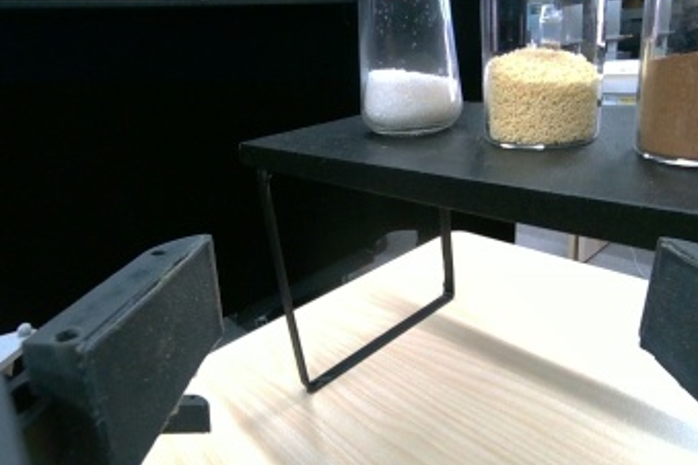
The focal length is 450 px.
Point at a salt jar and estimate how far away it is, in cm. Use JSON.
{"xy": [410, 73], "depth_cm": 26.8}
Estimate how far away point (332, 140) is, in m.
0.301
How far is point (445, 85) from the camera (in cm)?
27.7
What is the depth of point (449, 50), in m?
0.277
